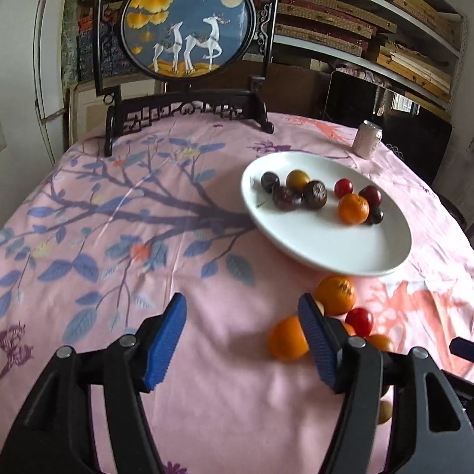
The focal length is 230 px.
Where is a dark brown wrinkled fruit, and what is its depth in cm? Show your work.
Pixel: (315, 191)
Opposite edges: (315, 180), (315, 209)
Size in the image = 209 − 180 = 29 px
Real size ≈ 3.9 cm
Depth = focal length × real size / size in the image = 230 × 3.9 / 29 = 30.9 cm
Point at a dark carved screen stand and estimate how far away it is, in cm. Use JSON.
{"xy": [128, 115], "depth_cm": 41.6}
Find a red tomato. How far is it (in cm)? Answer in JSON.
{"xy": [358, 318], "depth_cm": 18.4}
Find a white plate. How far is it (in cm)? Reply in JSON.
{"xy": [317, 238], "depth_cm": 27.3}
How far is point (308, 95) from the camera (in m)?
1.014
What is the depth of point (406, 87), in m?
0.949
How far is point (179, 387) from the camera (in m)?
0.148
